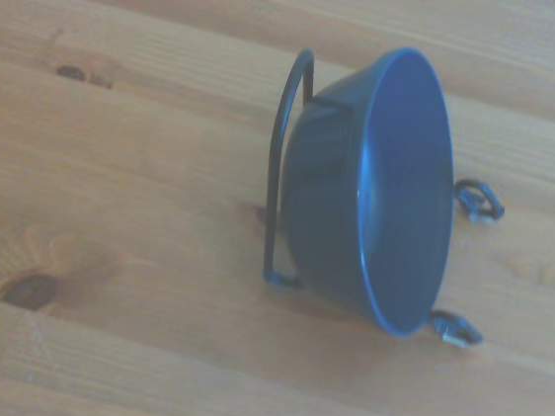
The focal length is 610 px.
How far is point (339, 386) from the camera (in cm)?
32.1
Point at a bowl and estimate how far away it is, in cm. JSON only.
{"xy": [372, 193], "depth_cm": 35.5}
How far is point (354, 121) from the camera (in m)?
0.249
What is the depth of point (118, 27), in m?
0.390
